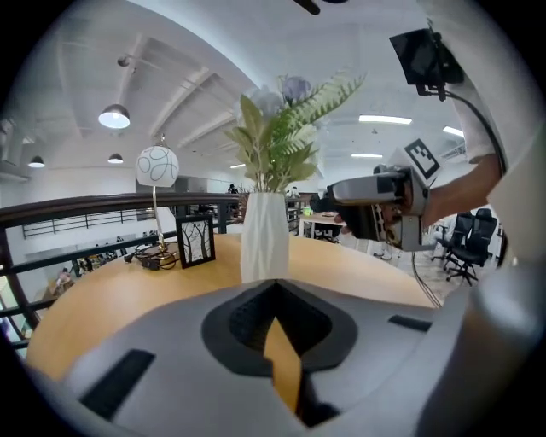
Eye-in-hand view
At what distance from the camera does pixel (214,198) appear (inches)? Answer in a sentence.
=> From the lens, pixel (214,198) is about 32.7 inches away.
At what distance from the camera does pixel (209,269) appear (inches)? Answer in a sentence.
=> From the lens, pixel (209,269) is about 13.2 inches away.
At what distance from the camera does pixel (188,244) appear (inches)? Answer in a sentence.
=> From the lens, pixel (188,244) is about 12.8 inches away.
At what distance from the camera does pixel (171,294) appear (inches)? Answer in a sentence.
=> From the lens, pixel (171,294) is about 8.3 inches away.
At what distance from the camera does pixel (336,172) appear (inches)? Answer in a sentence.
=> From the lens, pixel (336,172) is about 202.0 inches away.
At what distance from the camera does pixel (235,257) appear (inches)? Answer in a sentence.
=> From the lens, pixel (235,257) is about 16.7 inches away.
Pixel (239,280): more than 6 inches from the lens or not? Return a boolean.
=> True
